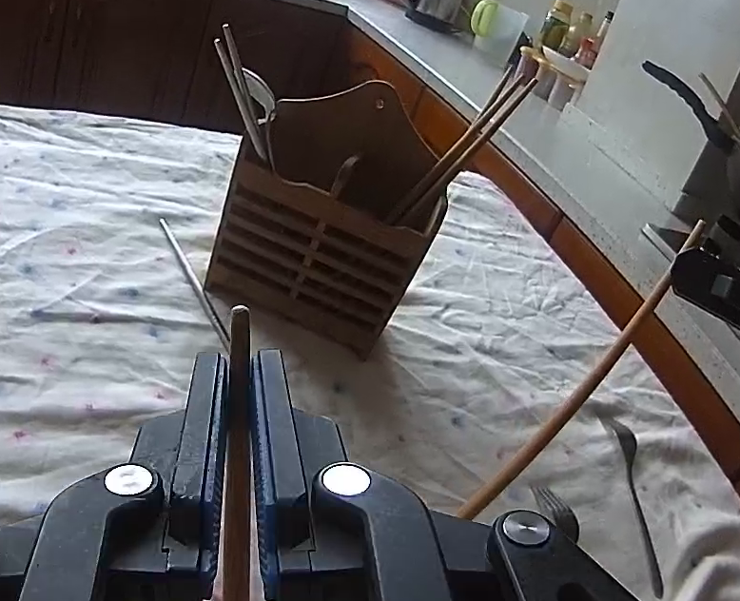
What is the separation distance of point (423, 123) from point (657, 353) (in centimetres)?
68.2

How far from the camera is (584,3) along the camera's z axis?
54.39 inches

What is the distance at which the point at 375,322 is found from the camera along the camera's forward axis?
438 mm

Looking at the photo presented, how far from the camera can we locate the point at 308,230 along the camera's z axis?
0.41 m

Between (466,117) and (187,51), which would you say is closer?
(466,117)

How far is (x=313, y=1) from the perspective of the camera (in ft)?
4.44

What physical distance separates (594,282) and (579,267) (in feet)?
0.13

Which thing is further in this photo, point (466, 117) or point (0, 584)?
point (466, 117)

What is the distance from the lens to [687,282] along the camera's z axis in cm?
20.7

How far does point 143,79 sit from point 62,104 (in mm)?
225

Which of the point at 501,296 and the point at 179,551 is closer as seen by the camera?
the point at 179,551

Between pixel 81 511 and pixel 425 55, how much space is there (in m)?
1.27

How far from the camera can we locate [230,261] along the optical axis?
431 mm

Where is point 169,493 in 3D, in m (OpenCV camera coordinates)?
(-0.028, 0.029, 0.080)

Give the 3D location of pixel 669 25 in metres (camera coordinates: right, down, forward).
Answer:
(0.615, -0.490, 0.949)

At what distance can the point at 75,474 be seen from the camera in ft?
0.93

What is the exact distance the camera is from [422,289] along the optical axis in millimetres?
565

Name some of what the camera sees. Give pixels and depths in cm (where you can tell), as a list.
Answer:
- metal chopstick (194, 280): 44.2 cm
- wooden chopstick (234, 593)
- metal fork (636, 489): 45.7 cm
- wooden utensil holder (318, 237): 40.7 cm
